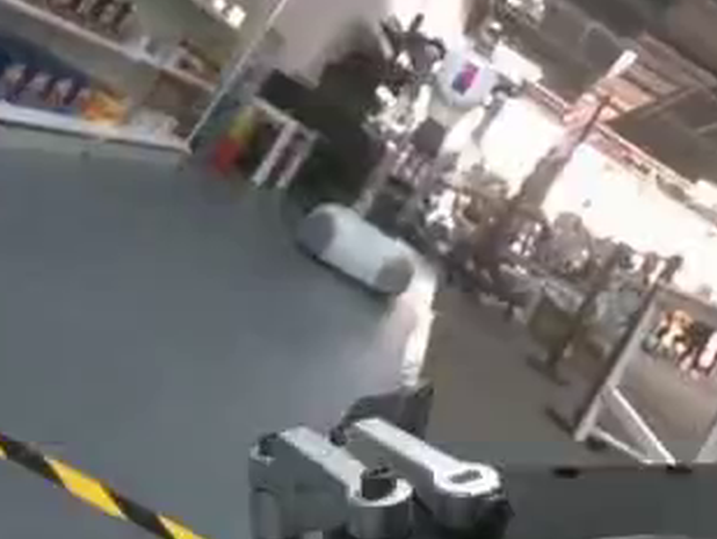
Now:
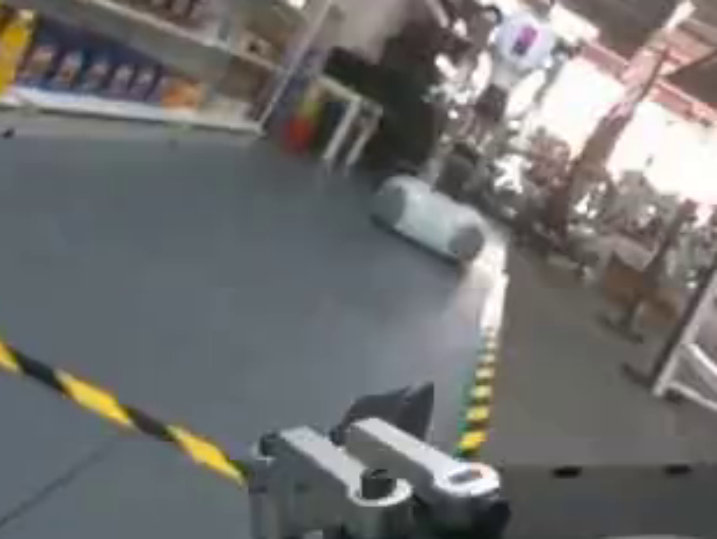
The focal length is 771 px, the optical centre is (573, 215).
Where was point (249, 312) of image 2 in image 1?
[152, 337]
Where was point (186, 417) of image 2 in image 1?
[67, 447]
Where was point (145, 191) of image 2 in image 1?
[51, 205]
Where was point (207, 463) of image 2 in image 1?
[87, 499]
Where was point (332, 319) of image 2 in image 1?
[243, 349]
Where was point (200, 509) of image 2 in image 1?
out of view
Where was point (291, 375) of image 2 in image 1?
[190, 406]
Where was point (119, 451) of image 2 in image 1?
out of view
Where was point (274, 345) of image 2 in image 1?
[176, 373]
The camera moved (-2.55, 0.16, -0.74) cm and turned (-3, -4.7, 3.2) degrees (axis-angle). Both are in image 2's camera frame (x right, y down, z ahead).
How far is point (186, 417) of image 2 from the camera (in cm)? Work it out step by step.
Match in image 1: (67, 447)
Lens distortion: too large to triangulate
Depth by eye ≈ 122.9 cm
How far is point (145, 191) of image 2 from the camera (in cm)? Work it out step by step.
Match in image 1: (51, 205)
Lens distortion: small
Corrected for the turn = (51, 205) rotated by (3, 4.7, -3.2) degrees = (137, 192)
Shift in x = 137 - 145 = -8 px, too small to triangulate
Depth by eye ≈ 235.6 cm
